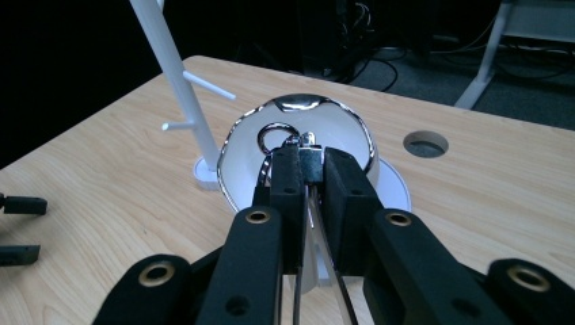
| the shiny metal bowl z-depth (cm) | 26.6 |
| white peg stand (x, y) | column 168, row 67 |
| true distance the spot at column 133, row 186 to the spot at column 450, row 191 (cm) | 37.9 |
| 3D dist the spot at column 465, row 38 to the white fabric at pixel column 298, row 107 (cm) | No white fabric in this image. |
